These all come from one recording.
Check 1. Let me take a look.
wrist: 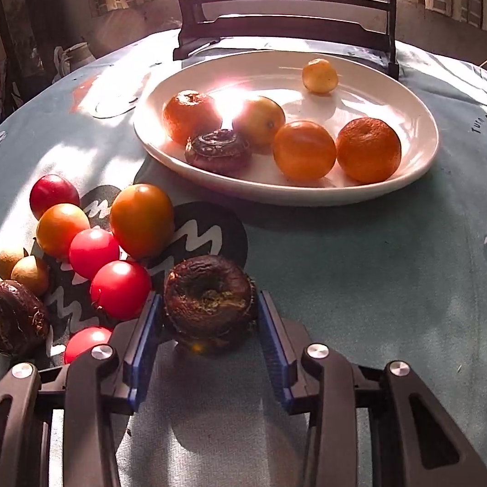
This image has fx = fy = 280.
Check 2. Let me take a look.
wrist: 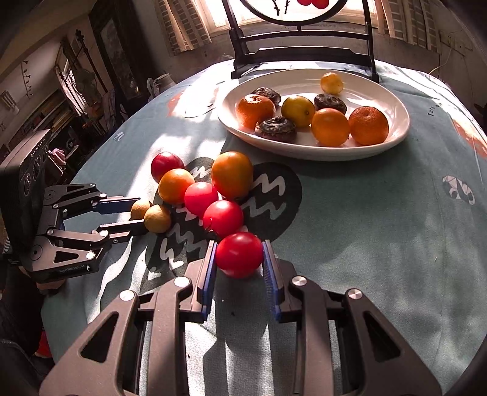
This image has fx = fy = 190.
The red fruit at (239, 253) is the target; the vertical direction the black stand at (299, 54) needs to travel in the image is down.
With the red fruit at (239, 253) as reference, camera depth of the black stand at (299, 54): farther.
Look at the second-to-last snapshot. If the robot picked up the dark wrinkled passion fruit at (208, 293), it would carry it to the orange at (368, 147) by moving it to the right in the frame.
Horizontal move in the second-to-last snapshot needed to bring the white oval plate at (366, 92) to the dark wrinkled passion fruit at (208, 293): left.
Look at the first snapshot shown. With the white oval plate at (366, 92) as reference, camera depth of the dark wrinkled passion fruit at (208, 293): closer.
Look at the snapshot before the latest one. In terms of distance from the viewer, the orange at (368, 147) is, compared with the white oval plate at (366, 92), closer.
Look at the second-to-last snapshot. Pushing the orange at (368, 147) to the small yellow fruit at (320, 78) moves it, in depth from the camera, farther
